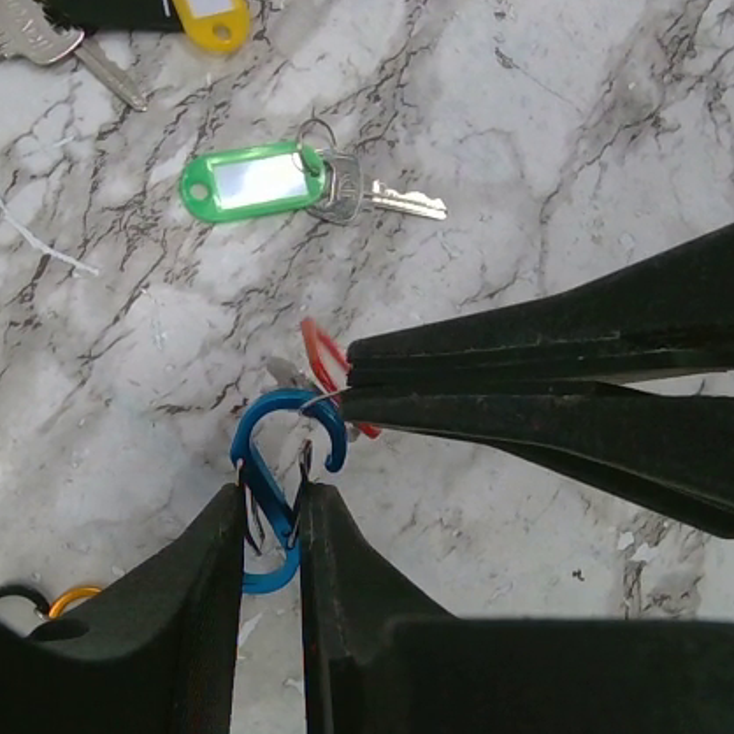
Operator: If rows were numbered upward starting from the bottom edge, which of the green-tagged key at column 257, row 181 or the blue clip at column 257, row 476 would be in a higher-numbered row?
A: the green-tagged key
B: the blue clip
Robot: A
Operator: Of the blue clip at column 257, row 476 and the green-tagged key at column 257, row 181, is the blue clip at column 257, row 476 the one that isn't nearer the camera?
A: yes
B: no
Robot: B
